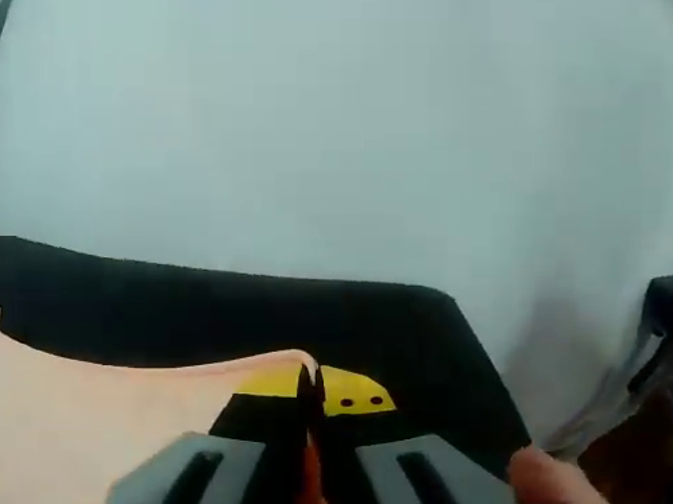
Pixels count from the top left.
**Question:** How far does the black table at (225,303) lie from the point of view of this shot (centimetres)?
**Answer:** 30.1 cm

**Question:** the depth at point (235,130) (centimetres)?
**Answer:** 29.5 cm

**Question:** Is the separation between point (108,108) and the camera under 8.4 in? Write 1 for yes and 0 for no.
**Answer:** 0

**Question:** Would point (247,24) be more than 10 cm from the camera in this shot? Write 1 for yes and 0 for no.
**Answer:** 1

